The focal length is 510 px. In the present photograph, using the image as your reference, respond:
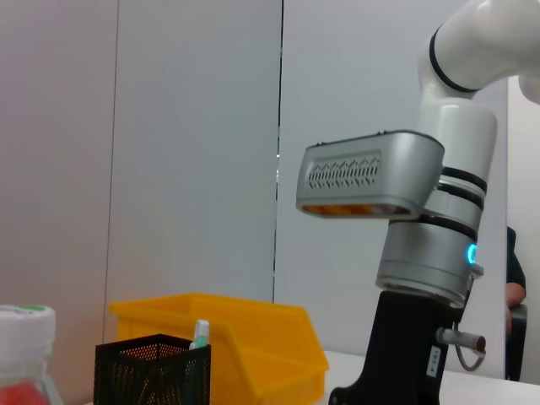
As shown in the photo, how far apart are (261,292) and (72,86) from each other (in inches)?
20.11

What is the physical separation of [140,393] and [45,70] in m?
0.380

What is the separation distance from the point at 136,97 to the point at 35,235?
234 millimetres

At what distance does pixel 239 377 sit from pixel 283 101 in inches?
25.20

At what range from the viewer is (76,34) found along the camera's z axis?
62.0cm

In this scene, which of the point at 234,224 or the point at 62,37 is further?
the point at 234,224

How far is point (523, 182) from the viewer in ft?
7.698

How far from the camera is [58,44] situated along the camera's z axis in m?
0.599

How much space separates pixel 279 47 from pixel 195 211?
0.413m

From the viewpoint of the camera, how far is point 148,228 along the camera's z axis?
28.21 inches

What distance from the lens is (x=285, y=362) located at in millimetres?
603

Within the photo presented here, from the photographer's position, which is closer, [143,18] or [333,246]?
[143,18]

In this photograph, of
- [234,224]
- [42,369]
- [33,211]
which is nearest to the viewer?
[42,369]

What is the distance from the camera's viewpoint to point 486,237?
2.700 feet

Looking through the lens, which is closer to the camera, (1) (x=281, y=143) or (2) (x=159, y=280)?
(2) (x=159, y=280)

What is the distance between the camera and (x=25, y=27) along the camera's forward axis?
56.4 cm

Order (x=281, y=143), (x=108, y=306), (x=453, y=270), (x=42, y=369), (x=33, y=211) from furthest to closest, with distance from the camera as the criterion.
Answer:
(x=281, y=143) > (x=108, y=306) > (x=33, y=211) > (x=453, y=270) > (x=42, y=369)

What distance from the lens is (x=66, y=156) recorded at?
0.605 metres

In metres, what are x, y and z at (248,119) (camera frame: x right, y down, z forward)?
(-0.029, -0.154, 0.926)

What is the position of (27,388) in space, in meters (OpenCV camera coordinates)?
(-0.095, 0.074, 0.208)

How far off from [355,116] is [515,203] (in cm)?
173.1

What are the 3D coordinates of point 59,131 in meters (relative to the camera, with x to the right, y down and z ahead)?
(-0.236, -0.085, 0.597)

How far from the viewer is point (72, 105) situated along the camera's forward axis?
24.16 inches
